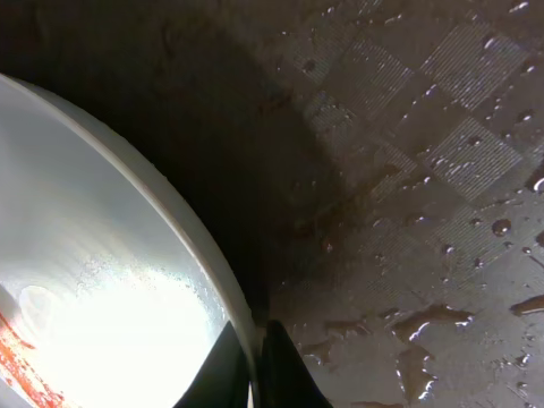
Q1. Guess how far the surface at 37,227 is from the lens. (in millimeters) Digits only.
A1. 113

Q2. Report the depth value at the surface at 198,383. (in millimeters) Digits only.
A2. 62

Q3. Check which of the surface at 385,364 and the surface at 468,59 is farther from the camera.
A3. surface at 385,364

